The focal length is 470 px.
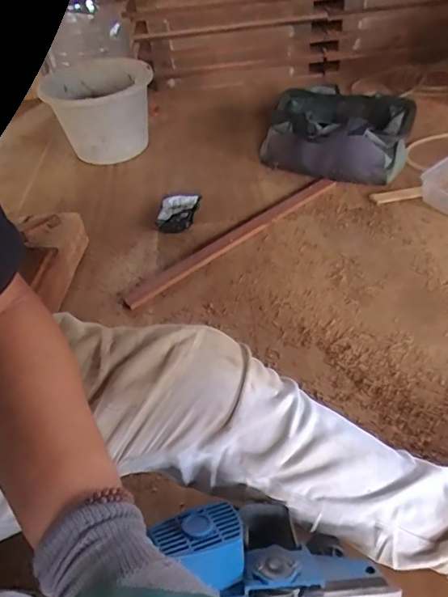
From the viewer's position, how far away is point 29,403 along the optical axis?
1.077 ft

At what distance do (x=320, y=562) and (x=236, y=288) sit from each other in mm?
483

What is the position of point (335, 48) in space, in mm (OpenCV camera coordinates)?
(313, -703, 1332)

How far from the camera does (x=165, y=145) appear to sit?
4.010ft

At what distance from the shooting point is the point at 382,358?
2.291 ft

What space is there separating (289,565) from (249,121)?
3.514 ft

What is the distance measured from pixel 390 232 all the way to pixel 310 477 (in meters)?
0.580

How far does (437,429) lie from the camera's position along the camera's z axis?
2.018 feet

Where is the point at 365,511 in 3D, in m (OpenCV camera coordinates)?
(0.138, 0.208, 0.461)

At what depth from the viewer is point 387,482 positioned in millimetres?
470

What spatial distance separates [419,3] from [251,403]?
4.194 ft

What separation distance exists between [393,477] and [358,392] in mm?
200

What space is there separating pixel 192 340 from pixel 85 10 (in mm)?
1119

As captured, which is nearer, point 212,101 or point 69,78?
point 69,78

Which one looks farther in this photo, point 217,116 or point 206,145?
point 217,116

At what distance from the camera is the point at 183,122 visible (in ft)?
4.372

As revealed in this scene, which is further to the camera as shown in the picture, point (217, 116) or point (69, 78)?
point (217, 116)

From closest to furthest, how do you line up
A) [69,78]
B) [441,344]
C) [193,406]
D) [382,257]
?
[193,406] < [441,344] < [382,257] < [69,78]

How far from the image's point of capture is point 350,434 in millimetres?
498

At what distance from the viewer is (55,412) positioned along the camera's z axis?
1.058 ft

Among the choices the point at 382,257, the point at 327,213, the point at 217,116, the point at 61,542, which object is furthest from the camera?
the point at 217,116

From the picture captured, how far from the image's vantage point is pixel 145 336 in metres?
0.489

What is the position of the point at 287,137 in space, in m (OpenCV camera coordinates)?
(0.138, -0.350, 1.027)
